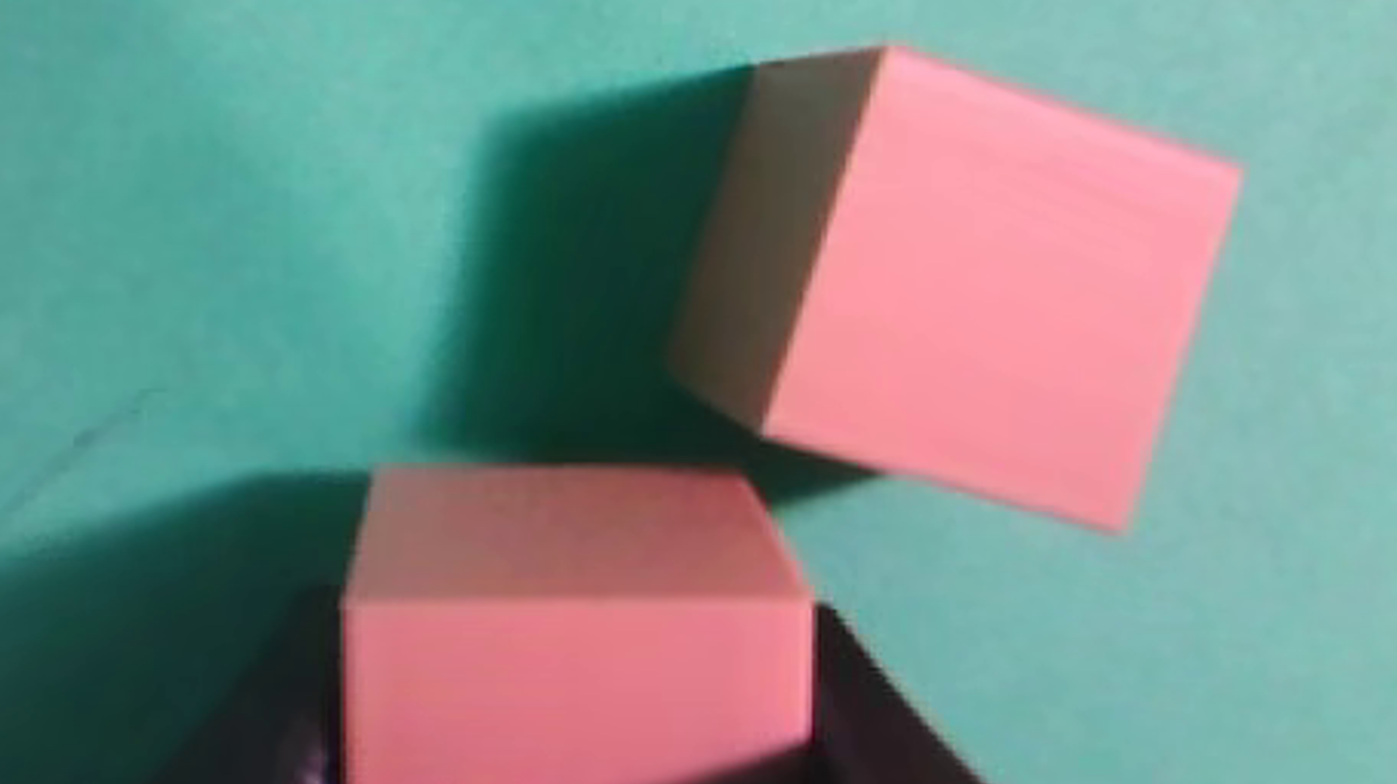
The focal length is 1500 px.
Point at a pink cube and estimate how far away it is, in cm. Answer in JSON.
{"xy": [948, 283], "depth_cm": 11.0}
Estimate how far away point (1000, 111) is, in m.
0.110
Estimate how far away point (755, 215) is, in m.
0.124
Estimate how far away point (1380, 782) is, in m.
0.156
